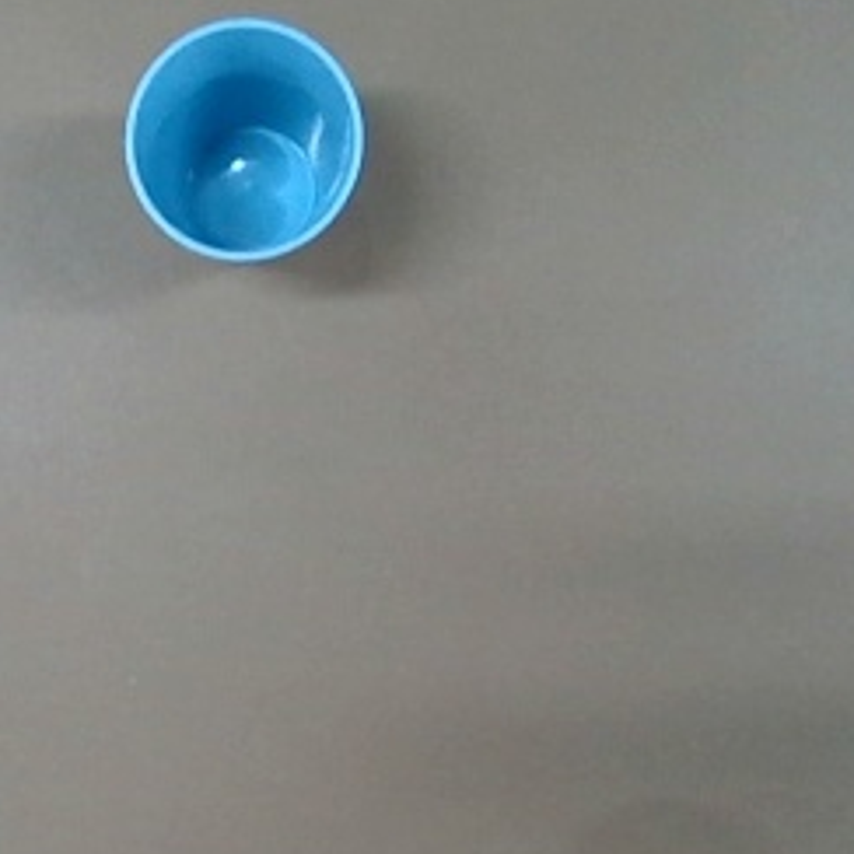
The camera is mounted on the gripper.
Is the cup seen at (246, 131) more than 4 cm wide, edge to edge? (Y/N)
Y.
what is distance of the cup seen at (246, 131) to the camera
Around 564 mm.
